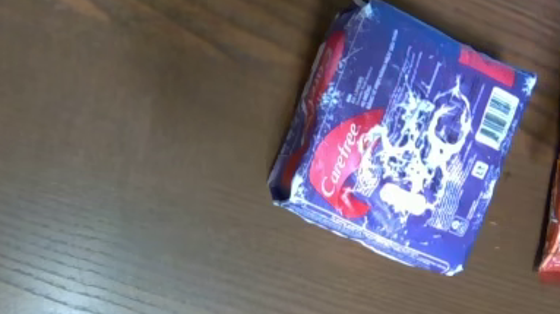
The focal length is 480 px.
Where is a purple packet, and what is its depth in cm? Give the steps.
Pixel: (388, 165)
Edge pixels: (357, 240), (443, 34)
Span in the image = √((443 − 357)² + (240 − 34)²) = 223 px
True span ≈ 12.5 cm
Distance from the camera = focal length × true span / span in the image = 480 × 12.5 / 223 = 26.9 cm
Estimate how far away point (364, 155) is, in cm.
25.8
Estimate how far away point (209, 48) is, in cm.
30.1
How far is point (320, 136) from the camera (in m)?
0.257
